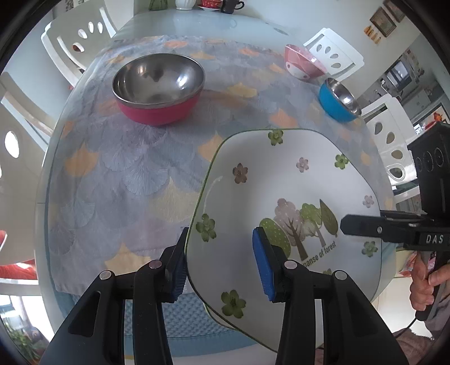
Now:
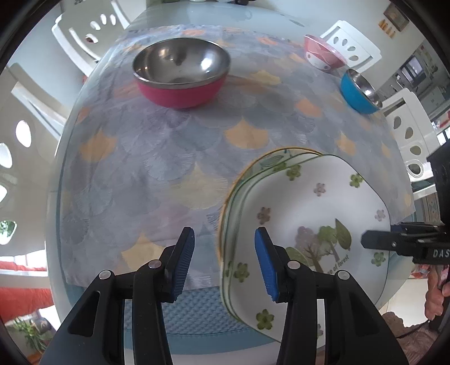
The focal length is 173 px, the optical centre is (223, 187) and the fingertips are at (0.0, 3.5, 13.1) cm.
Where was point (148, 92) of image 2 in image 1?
[126, 111]
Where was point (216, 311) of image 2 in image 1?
[194, 316]
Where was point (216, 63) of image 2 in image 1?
[192, 79]
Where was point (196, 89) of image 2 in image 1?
[170, 108]
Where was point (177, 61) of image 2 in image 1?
[155, 77]
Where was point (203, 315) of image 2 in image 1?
[182, 319]
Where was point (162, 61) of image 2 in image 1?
[141, 79]
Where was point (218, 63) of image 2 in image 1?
[193, 80]
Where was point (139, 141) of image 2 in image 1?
[119, 158]
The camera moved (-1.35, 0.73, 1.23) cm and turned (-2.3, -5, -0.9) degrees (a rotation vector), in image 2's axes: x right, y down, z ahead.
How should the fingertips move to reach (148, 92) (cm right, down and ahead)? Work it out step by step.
In image 1: (126, 111)
Lens distortion: too large to triangulate
Depth by eye ~ 14.9 cm
Right of the camera ~ -7.9 cm
Down from the camera ~ -10.0 cm
From the fingertips = (right, down, depth) - fingertips = (-7.9, -10.0, 14.9) - (0.0, 3.5, 13.1) = (-7.9, -13.5, 1.8) cm
Would the fingertips close on that exact spot? no
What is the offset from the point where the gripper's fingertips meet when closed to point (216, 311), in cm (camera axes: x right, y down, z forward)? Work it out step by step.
In image 1: (194, 316)
Lens distortion: too large to triangulate
Depth by eye ~ 14.0 cm
Right of the camera ~ -0.6 cm
Down from the camera ~ 12.4 cm
From the fingertips = (right, down, depth) - fingertips = (-0.6, 12.4, 14.0) - (0.0, 3.5, 13.1) = (-0.6, 8.9, 0.9) cm
Would the fingertips close on that exact spot? no
